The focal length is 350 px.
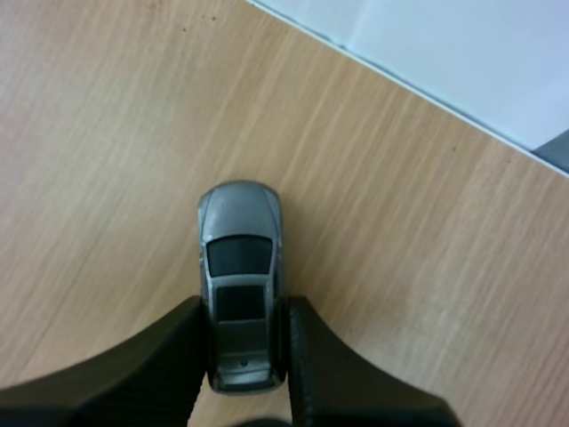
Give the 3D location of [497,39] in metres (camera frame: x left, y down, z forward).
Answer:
(-0.080, -0.067, 0.129)

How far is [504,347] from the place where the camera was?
0.418 feet

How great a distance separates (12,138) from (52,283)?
5.7cm

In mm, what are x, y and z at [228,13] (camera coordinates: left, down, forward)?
(22, -76, 128)

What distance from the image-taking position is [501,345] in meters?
0.128

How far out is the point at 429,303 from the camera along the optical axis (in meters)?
0.128

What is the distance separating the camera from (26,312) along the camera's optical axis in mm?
131

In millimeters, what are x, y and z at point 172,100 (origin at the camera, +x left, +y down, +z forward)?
(43, -43, 128)

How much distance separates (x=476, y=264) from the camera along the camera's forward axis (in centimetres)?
12.7

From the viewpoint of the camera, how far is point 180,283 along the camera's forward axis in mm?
130

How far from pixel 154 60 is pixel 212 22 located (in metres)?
0.026

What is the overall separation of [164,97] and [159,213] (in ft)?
0.142

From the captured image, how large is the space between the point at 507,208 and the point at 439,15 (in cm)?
7.7

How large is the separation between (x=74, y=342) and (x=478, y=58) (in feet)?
0.621

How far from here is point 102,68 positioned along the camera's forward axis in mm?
129

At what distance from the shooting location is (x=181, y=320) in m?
0.095

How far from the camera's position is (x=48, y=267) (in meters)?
0.130

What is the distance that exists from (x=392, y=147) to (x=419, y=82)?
28 mm
